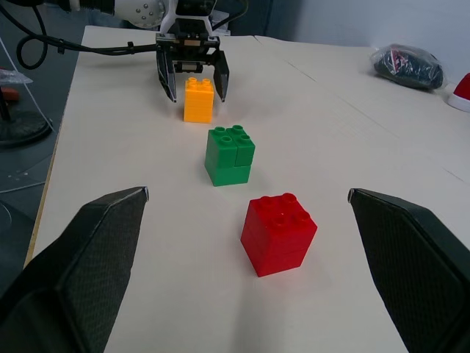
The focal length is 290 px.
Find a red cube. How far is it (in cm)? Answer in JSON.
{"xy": [280, 229], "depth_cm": 16.2}
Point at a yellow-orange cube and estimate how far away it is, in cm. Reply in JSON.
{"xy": [200, 91], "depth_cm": 30.5}
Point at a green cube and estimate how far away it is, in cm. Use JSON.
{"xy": [245, 154], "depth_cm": 23.4}
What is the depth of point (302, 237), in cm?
16.8
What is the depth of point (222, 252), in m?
0.19
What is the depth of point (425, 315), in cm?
6.4
